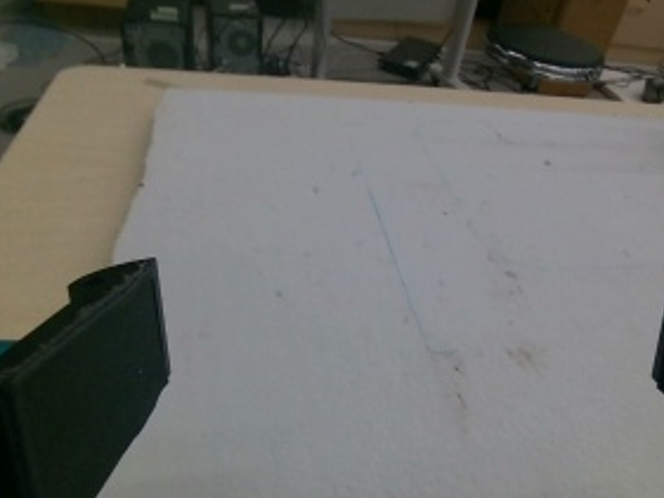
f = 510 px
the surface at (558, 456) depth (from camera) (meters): 0.19
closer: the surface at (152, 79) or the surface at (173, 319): surface at (173, 319)
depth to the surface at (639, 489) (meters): 0.18
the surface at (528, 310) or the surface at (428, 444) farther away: surface at (528, 310)
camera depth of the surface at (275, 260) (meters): 0.26
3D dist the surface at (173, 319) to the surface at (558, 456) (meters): 0.16
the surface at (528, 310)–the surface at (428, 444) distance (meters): 0.10
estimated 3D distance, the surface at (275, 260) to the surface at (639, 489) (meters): 0.18
